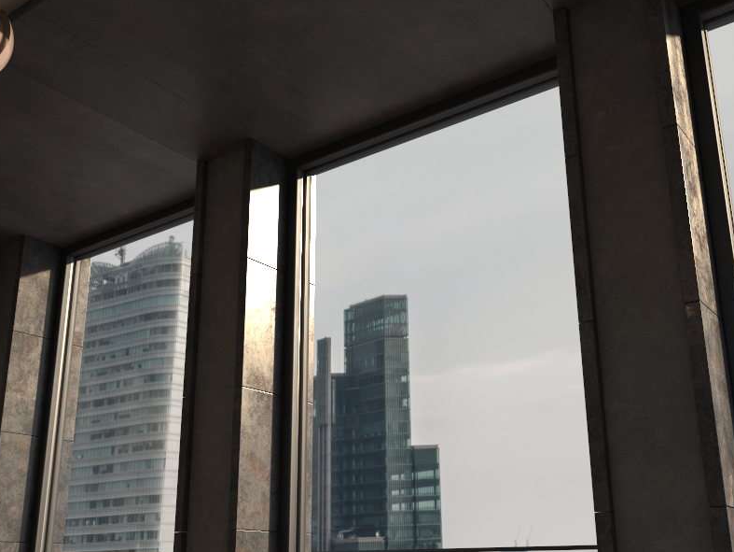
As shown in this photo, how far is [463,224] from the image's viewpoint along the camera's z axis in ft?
11.3

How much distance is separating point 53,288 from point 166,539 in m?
1.91

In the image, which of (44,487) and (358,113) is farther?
(44,487)

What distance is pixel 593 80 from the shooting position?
9.66 feet

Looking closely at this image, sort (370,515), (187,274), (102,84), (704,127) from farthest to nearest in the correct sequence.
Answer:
(187,274) → (102,84) → (370,515) → (704,127)

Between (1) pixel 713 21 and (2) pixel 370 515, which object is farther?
(2) pixel 370 515

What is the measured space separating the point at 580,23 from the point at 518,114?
1.59ft

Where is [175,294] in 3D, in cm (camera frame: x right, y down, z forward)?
(-104, 10, 446)

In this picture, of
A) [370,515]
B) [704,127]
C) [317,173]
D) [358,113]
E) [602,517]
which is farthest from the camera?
[317,173]

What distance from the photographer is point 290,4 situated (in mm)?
3058

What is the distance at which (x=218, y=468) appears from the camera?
3526 mm

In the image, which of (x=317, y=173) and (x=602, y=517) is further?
(x=317, y=173)

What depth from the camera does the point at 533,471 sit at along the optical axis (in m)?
2.95

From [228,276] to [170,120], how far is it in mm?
757

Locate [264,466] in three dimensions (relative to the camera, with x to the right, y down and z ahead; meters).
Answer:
(-0.45, 0.83, 3.54)

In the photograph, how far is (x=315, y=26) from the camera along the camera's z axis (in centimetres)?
318

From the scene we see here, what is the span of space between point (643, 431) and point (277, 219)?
6.87 feet

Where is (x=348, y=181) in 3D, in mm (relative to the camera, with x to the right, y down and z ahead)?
(-88, -442, 3910)

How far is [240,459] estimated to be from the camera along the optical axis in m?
3.43

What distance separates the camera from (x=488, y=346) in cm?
321

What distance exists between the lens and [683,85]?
9.40 ft

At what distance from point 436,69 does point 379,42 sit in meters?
0.30

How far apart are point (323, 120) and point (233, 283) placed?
33.4 inches
